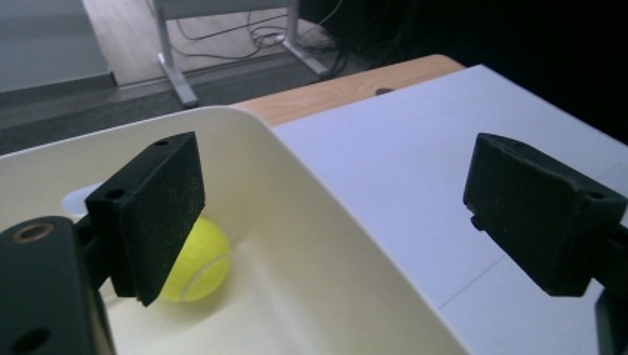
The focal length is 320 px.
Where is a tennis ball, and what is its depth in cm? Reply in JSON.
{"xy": [202, 266], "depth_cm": 24.2}
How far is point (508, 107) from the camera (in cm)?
57.8
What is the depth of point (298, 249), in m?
0.242
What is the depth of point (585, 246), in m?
0.065
